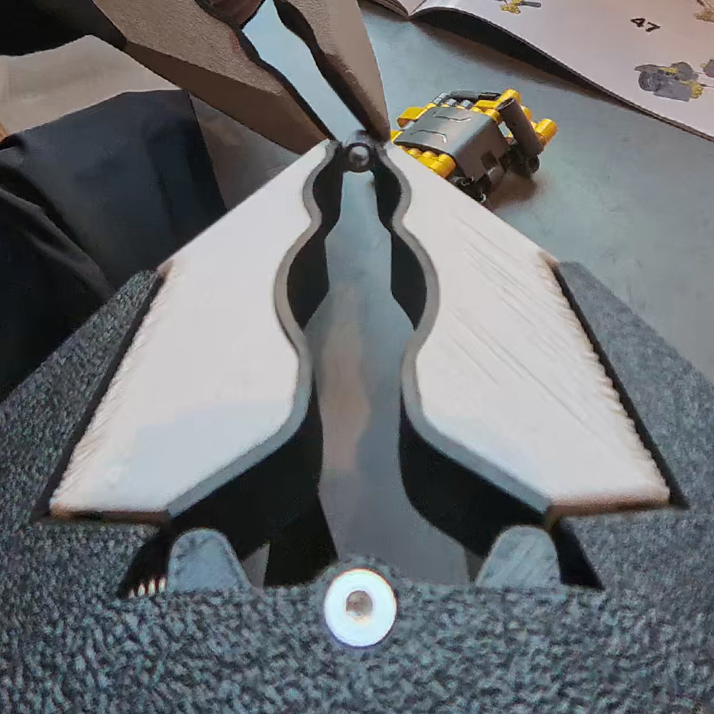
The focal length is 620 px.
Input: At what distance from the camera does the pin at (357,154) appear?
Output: Its depth is about 13.8 cm.
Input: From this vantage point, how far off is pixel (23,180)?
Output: About 36.8 cm.
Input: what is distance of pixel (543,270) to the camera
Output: Estimated at 9.5 cm.
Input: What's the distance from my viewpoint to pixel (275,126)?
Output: It's about 14.8 cm away.
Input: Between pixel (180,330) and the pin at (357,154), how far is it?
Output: approx 7.2 cm
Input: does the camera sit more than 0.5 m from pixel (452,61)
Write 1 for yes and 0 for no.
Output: 0
